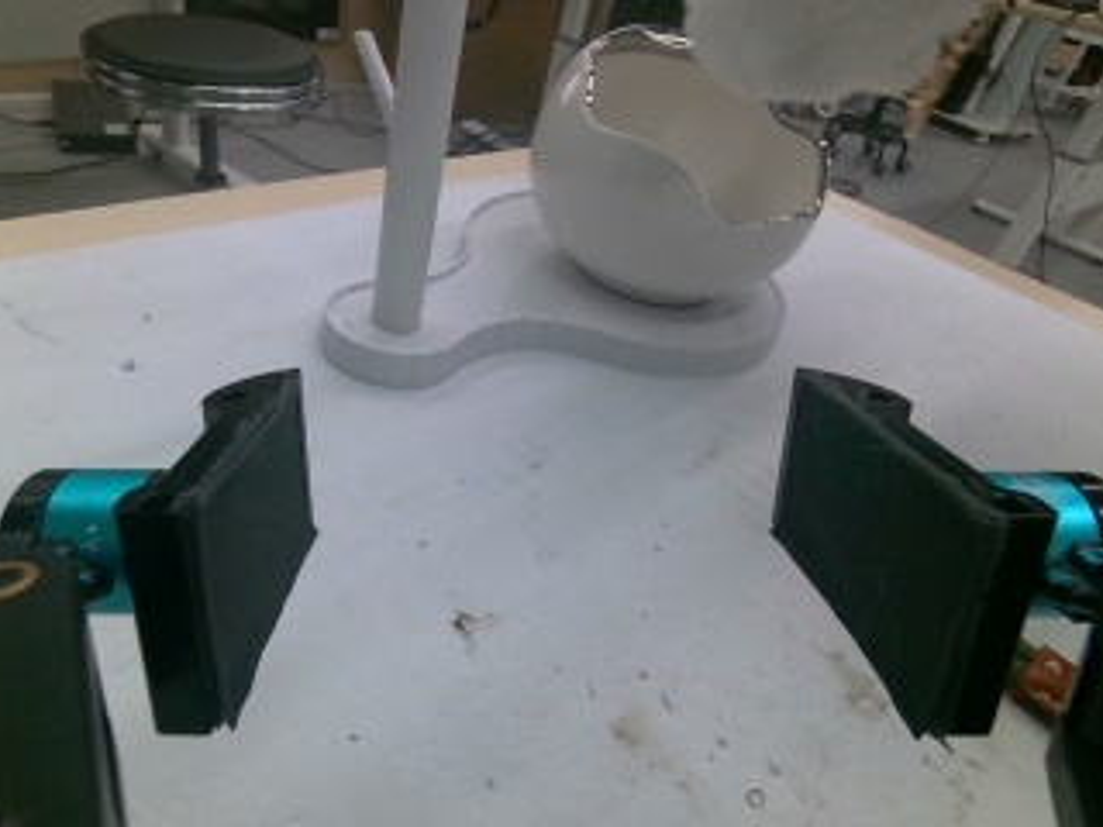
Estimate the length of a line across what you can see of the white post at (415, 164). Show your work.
Actual size ≈ 1.9 cm
Edge pixels: (389, 161), (443, 169)
Size in the image = √((443 - 389)² + (169 - 161)²) = 55 px
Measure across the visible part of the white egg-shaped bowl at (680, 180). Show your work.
Actual size ≈ 12.4 cm
Edge pixels: (552, 91), (778, 266)
Size in the image = √((778 - 552)² + (266 - 91)²) = 286 px
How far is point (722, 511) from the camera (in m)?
0.266
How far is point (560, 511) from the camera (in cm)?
25.0
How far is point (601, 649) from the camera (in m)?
0.209
